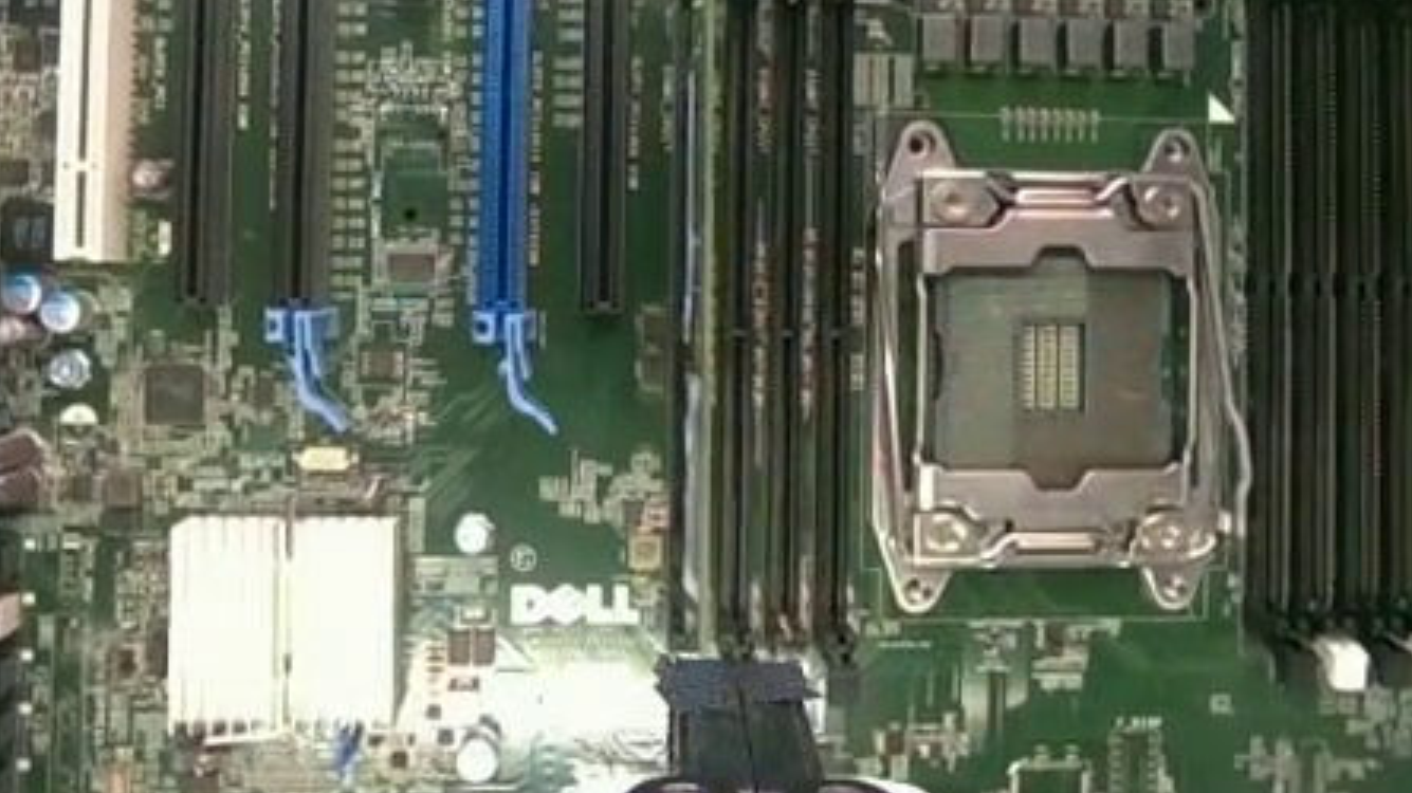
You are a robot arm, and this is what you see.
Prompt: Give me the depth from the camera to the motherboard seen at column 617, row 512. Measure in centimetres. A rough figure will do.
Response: Around 26 centimetres

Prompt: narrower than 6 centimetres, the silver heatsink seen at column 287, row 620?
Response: Yes

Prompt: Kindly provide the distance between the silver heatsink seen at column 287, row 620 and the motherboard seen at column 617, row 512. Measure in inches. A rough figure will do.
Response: Around 3 inches

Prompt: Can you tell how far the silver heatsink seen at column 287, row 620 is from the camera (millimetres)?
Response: Around 248 millimetres

